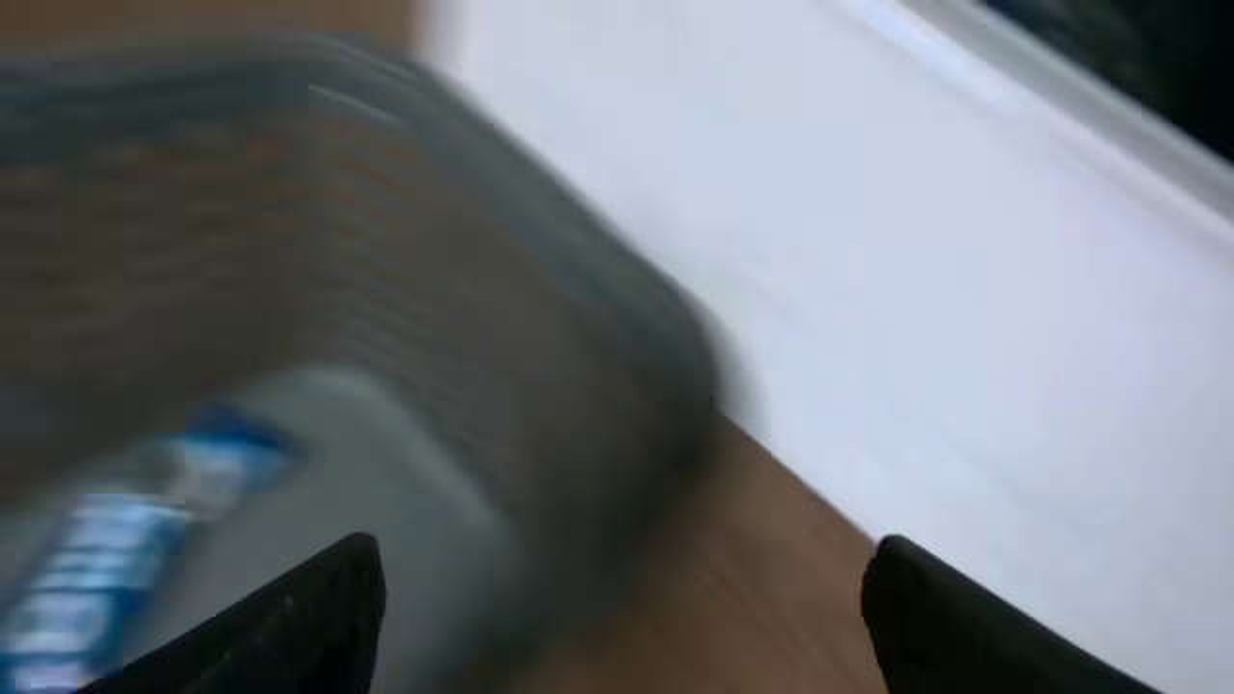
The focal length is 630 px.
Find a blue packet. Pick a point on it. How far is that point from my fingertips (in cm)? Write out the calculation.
Where the fingertips would meet: pixel (616, 570), depth: about 9.5 cm
Blue packet: pixel (83, 600), depth: about 33.4 cm
Forward = object depth - fingertip depth = 33.4 - 9.5 = 23.9 cm
Right of the fingertips: about -29.0 cm
Down from the fingertips: about 10.2 cm
Straight-line distance = sqrt(forward^2 + right^2 + down^2) = sqrt(23.9^2 + (-29.0)^2 + 10.2^2) = 38.9 cm
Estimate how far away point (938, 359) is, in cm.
45.9
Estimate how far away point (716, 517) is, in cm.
55.0
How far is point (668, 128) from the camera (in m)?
0.515
